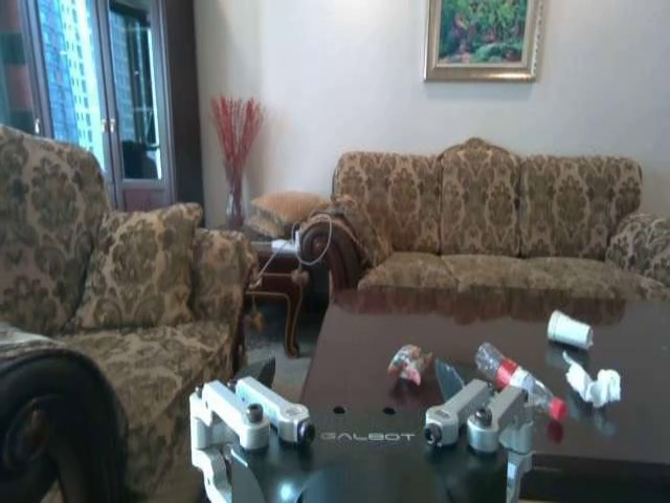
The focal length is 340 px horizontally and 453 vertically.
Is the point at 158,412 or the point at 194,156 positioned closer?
the point at 158,412

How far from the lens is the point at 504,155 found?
7.864 feet

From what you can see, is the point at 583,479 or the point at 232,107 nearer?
the point at 583,479

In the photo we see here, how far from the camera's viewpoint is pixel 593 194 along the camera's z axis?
2.260m

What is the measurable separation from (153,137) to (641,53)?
141.27 inches

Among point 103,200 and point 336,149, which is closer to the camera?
point 103,200

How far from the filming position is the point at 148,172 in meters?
2.582

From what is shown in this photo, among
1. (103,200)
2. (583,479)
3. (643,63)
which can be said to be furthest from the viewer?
(643,63)

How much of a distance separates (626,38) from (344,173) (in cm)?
214.1

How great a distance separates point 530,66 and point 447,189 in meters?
0.949

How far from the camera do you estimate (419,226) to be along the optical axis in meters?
2.393

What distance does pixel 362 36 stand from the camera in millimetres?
2620

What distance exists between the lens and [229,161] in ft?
8.645

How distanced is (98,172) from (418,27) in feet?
7.287

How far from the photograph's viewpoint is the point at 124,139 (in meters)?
2.547

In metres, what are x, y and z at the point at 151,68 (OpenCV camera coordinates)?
(-1.352, -0.986, 2.438)

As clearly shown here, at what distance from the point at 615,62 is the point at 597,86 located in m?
0.158

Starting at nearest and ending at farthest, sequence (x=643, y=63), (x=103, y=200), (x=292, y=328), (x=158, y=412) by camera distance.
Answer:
(x=158, y=412) → (x=103, y=200) → (x=292, y=328) → (x=643, y=63)

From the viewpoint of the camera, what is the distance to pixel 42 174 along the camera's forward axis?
1.256 metres

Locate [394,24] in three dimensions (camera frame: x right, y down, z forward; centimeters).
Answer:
(41.9, -129.5, 258.5)

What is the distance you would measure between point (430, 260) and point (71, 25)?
2.864 m

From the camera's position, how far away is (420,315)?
123.3 centimetres

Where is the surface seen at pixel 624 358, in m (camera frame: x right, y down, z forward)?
(0.809, 0.229, 0.953)
